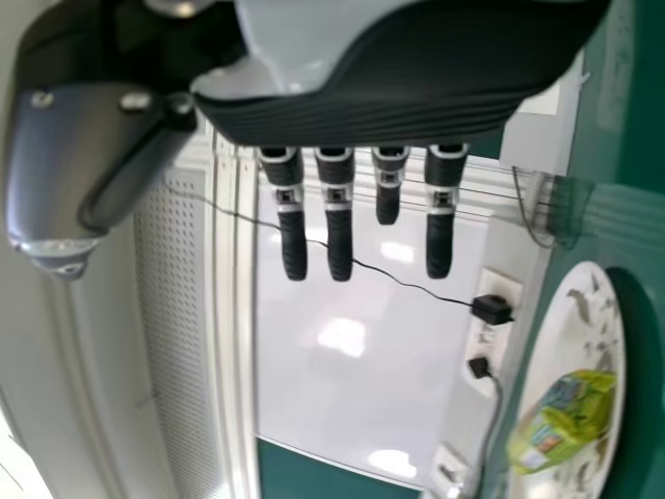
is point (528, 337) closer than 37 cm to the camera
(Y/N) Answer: N.
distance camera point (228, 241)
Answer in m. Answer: ~0.811 m.
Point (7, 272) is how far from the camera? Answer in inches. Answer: ~21.4 in.
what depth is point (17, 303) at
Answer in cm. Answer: ~56.8 cm.
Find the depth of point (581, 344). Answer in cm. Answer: ~32.2 cm.
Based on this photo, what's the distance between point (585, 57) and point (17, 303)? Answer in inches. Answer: ~40.5 in.
